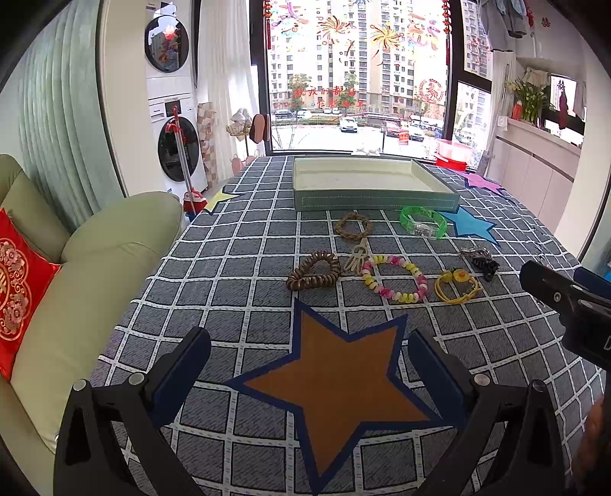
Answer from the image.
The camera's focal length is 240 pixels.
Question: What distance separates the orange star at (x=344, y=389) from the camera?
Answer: About 150 millimeters from the camera.

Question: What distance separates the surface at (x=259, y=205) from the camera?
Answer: About 374 millimeters from the camera.

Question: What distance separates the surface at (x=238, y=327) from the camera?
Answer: About 195 millimeters from the camera.

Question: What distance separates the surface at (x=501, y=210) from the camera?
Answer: About 375 millimeters from the camera.

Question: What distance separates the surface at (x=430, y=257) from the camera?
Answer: About 261 millimeters from the camera.

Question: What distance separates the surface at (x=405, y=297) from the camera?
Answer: About 207 millimeters from the camera.

